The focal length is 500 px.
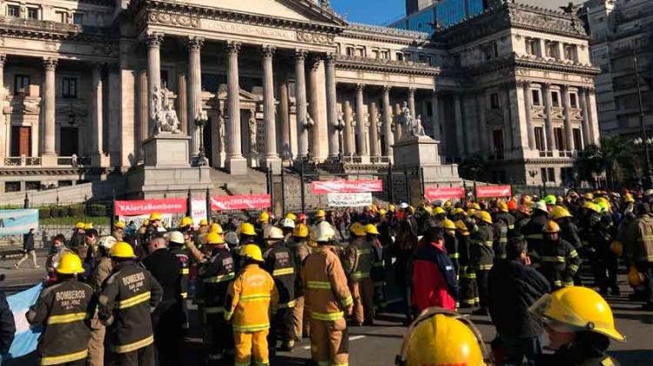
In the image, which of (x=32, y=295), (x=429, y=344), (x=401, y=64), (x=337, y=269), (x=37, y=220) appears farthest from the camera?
(x=401, y=64)

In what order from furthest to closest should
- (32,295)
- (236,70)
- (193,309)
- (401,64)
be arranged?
1. (401,64)
2. (236,70)
3. (193,309)
4. (32,295)

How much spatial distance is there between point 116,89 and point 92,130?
12.4 ft

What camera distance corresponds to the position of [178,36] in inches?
1398

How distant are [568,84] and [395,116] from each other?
68.9 ft

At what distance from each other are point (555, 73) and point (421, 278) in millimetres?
57714

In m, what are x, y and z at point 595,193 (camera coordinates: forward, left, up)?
(18.77, -10.15, -0.38)

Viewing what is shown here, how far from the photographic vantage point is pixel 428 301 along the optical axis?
6.77 m

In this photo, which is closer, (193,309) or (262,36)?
(193,309)

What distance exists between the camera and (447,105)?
58.9 m

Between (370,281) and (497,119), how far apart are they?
164 feet

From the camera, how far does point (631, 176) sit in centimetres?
4934

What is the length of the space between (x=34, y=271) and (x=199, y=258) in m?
12.8

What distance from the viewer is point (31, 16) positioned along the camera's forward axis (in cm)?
3916

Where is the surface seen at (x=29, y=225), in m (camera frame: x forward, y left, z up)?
(18.66, 11.17, -1.59)

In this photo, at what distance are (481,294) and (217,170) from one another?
2850 cm

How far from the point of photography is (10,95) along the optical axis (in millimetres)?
37125

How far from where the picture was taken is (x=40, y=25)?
1422 inches

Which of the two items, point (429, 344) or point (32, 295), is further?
point (32, 295)

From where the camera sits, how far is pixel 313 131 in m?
41.3

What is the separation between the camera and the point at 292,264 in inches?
332

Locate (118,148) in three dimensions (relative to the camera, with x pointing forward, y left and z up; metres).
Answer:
(37.66, 15.75, 2.61)

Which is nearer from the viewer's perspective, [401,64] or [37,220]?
[37,220]
